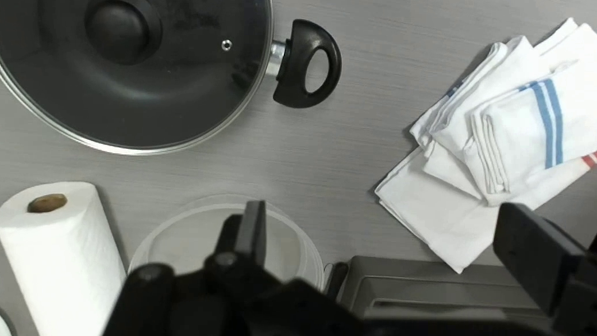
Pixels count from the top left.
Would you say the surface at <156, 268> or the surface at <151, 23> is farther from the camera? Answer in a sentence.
Of the surface at <156, 268> and the surface at <151, 23>, the more distant from the viewpoint is the surface at <151, 23>.
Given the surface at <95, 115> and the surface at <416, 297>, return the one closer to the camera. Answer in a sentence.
Weighing the surface at <95, 115> against the surface at <416, 297> for camera distance, the nearer is the surface at <95, 115>.
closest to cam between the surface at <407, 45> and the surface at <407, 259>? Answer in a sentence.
From the camera's viewpoint, the closer of the surface at <407, 45> and the surface at <407, 259> is the surface at <407, 45>.
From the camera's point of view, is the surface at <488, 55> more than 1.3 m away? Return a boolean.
False
